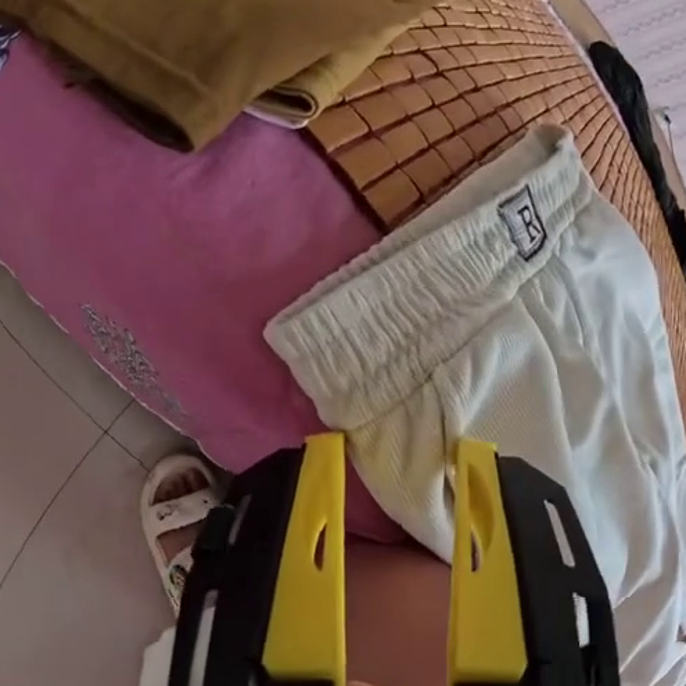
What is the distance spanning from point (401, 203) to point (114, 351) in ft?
0.779

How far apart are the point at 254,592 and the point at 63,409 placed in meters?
0.674

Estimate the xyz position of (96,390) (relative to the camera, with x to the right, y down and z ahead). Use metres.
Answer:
(-0.420, 0.059, 0.596)

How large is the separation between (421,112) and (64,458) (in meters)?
0.679

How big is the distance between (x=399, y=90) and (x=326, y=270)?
16.7cm

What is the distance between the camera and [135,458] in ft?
1.969

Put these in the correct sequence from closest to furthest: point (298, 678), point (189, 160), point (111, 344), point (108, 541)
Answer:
point (298, 678) → point (189, 160) → point (111, 344) → point (108, 541)

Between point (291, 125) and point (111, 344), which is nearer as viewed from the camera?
point (291, 125)

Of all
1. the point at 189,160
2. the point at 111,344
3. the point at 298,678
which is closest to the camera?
the point at 298,678

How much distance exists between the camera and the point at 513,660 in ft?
0.155

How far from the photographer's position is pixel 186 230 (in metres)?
0.175

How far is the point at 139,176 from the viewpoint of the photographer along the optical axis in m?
0.165

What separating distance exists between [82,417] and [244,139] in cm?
58.8

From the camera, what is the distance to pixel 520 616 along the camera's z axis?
0.055 metres

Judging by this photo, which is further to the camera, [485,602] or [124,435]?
[124,435]

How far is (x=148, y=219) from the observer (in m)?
0.173

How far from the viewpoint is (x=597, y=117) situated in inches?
24.21

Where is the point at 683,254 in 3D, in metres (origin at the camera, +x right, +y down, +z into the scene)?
(0.964, -0.323, 0.857)

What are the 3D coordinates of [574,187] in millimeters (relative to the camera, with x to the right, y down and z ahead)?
(195, -148, 298)

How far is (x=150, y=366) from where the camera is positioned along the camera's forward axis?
0.789ft

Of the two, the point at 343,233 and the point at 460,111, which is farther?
the point at 460,111

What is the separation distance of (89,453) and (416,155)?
638 mm

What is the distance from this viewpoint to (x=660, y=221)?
0.771 m
